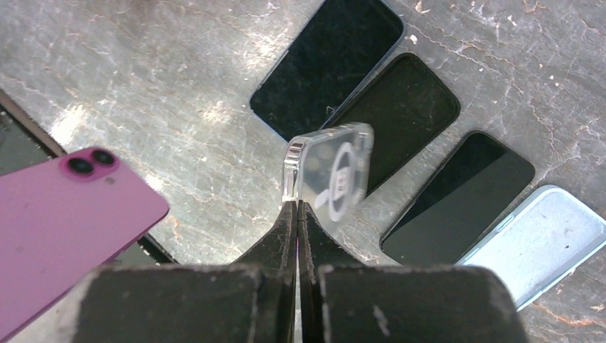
Comparing the surface at (25, 137) and the surface at (236, 14), the more distant object is the surface at (25, 137).
The estimated depth of the surface at (216, 168) from the camera is 13 in.
From the lens, the surface at (484, 104) is about 11 in away.
